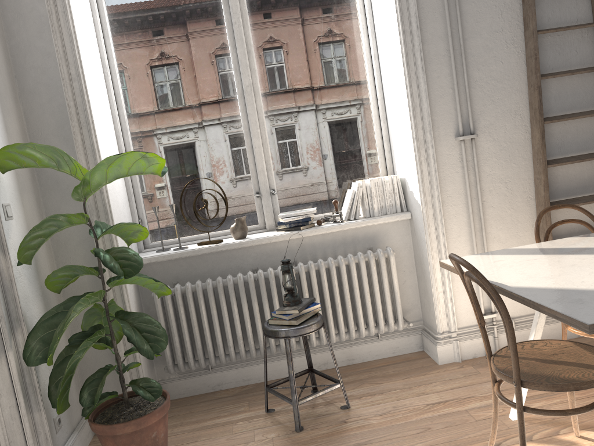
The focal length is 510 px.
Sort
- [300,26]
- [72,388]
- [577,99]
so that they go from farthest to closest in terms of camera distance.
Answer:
[300,26] → [577,99] → [72,388]

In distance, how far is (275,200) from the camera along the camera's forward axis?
3.48m

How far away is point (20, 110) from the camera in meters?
2.79

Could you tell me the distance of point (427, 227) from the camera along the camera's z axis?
3.09 metres

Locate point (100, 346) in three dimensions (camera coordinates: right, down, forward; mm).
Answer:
(-1030, 626, 2698)

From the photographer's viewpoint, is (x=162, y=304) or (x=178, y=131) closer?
(x=162, y=304)

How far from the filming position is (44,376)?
2536 mm

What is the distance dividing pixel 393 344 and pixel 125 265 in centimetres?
190

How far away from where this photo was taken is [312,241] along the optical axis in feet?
10.9

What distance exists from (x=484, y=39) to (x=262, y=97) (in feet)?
4.63

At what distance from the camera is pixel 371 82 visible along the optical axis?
3.47 meters

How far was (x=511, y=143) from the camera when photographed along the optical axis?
123 inches

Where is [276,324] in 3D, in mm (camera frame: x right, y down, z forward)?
(-111, 524, 2783)

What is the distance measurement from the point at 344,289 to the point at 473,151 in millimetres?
1135

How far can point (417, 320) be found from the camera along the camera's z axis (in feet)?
11.3

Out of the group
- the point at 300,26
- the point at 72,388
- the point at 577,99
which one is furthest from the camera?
the point at 300,26

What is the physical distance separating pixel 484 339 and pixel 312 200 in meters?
1.68

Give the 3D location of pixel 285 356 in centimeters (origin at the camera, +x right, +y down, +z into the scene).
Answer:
(-8, 84, 337)

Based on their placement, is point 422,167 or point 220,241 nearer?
point 422,167

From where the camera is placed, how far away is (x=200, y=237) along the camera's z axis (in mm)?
3455

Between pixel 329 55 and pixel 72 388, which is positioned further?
pixel 329 55

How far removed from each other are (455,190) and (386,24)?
111 centimetres

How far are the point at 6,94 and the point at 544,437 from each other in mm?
3062
